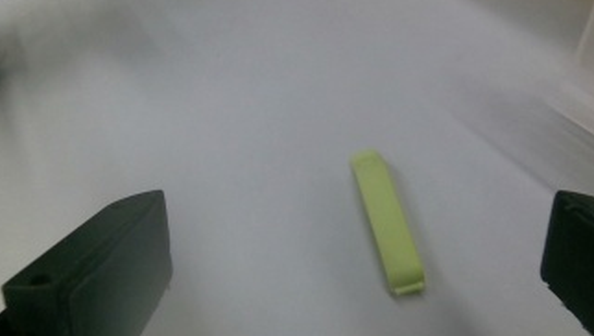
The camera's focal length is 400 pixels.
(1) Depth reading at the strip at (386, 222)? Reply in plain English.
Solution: Looking through the camera, the strip at (386, 222) is about 15.4 centimeters away.
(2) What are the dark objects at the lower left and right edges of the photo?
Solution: They appear to be the fingers of the gripper.
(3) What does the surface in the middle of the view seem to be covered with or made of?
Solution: It seems to be a smooth, pale grey or white material, though the blur makes the exact material uncertain.
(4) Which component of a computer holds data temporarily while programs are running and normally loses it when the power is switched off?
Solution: Random-access memory (RAM)
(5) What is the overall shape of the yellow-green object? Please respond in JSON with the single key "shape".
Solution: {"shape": "long, narrow rectangular block"}
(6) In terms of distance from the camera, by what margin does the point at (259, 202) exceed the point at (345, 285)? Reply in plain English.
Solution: Relative to the camera, the point at (259, 202) is deeper than the point at (345, 285) by 3.2 centimeters.
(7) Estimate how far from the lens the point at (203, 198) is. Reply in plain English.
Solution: The point at (203, 198) sits 19.2 centimeters from the camera.
